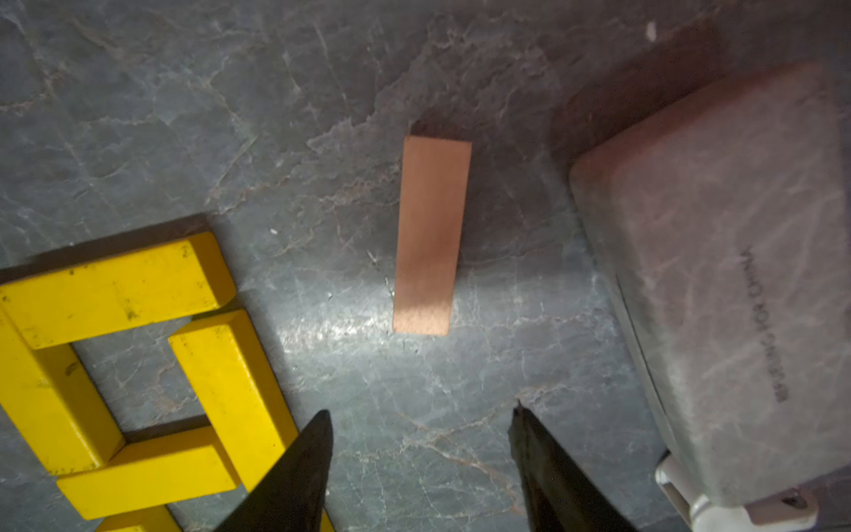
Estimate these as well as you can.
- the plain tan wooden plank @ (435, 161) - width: 25 mm.
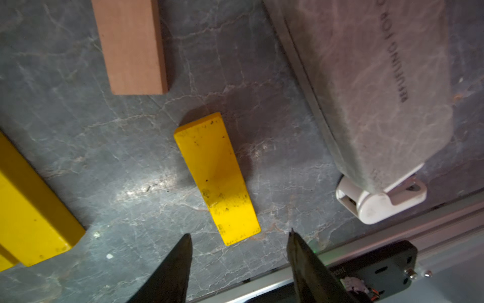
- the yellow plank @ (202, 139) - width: 29 mm.
